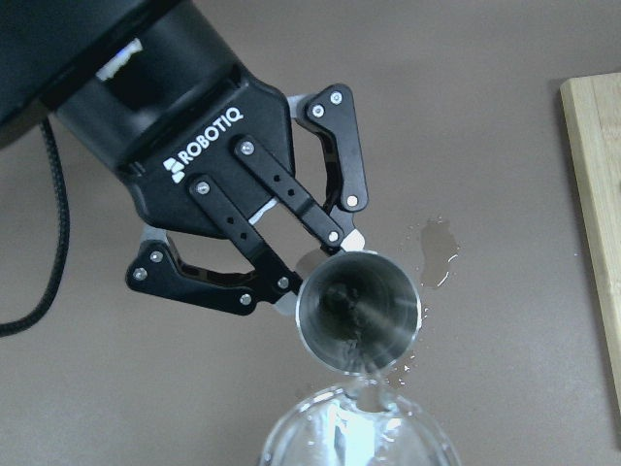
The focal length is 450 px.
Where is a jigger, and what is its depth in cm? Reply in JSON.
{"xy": [359, 303], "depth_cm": 22.2}
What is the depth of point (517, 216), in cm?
40.1
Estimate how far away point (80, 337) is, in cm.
39.2
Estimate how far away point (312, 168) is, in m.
0.406
